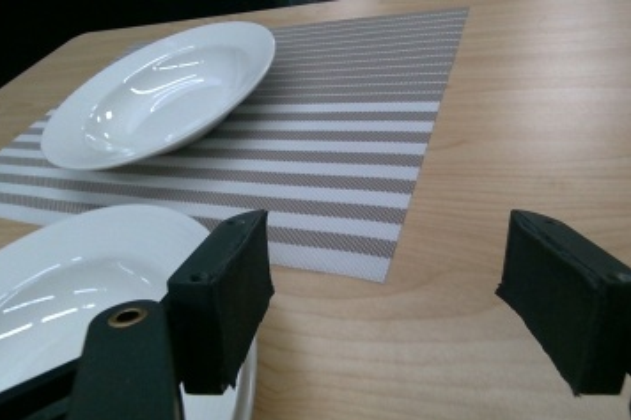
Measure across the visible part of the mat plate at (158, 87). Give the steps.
True size: about 20.3 cm
Opposite edges: (44, 155), (274, 40)
Size in pixels = sqrt((274 - 44)^2 + (155 - 40)^2) = 257 px
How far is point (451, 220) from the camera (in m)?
0.211
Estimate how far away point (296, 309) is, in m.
0.199
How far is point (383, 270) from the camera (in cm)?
20.1
